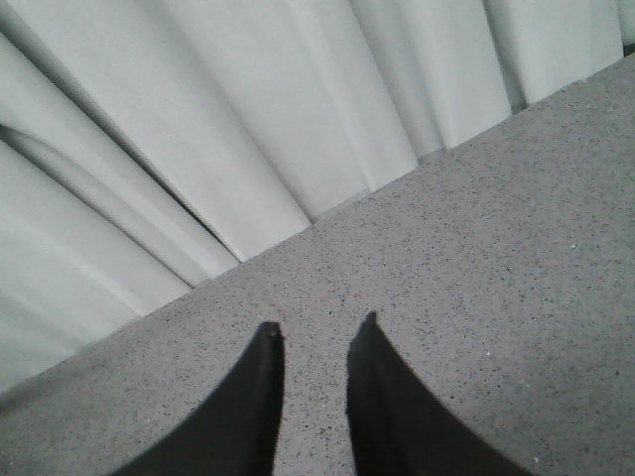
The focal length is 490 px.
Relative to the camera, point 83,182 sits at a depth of 19.6 inches.
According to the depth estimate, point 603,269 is 18.1 inches from the camera.
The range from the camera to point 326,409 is 18.5 inches.
